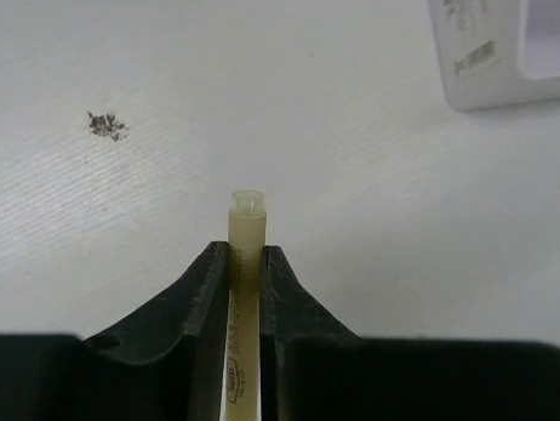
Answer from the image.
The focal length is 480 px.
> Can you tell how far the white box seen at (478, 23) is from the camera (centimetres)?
23.1 centimetres
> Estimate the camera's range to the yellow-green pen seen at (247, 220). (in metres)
0.140 metres
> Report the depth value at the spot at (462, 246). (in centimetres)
28.0 centimetres
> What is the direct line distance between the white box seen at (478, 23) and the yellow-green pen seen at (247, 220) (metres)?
0.168 metres
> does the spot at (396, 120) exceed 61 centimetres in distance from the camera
nope
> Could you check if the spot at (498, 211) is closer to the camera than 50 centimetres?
yep
